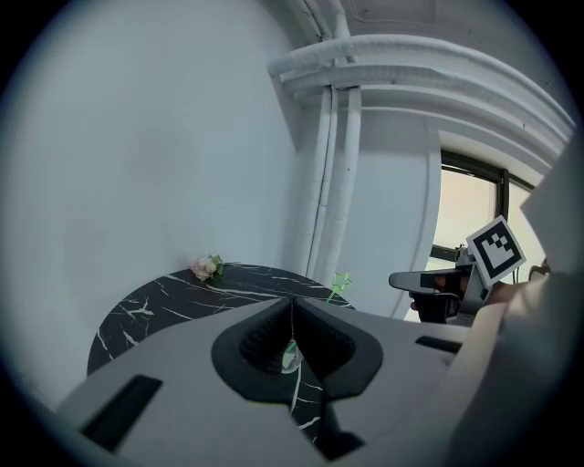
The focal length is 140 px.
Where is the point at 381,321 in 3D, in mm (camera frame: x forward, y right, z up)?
(62, 51, -50)

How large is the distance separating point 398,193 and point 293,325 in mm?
1164

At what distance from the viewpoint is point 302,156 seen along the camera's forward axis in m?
1.187

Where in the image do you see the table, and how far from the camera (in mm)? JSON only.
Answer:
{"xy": [182, 296], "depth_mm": 388}

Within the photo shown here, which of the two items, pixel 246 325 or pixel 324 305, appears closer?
pixel 246 325

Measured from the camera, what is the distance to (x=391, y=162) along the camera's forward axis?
0.859 meters

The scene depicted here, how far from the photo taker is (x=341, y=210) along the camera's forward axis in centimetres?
83.8

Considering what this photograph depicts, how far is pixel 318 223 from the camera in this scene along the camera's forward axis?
929 mm

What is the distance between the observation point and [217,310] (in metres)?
0.376

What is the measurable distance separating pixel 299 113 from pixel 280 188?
0.827 meters

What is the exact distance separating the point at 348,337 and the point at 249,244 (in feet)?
3.041

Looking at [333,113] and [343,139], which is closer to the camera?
[333,113]

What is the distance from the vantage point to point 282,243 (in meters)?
1.310

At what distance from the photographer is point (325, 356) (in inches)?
2.66

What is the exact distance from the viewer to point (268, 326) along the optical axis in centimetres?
7.8

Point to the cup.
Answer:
(288, 355)

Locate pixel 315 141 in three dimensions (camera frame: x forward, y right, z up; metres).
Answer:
(1.122, 0.214, 0.833)

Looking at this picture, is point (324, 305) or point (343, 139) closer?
point (324, 305)

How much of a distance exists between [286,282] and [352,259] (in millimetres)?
678

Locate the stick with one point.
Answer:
(342,280)
